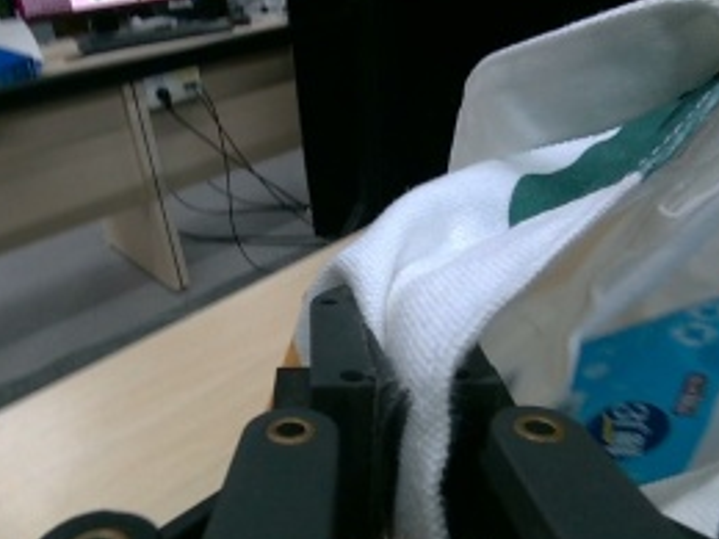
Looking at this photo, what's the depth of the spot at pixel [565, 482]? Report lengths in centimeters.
Approx. 6.2 cm.
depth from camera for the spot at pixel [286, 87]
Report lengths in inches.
Approx. 85.2 in.
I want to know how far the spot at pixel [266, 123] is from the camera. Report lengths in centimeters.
Approx. 214.5 cm.
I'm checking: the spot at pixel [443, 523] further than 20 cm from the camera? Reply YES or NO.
NO.
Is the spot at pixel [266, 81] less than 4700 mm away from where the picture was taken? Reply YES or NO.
YES.
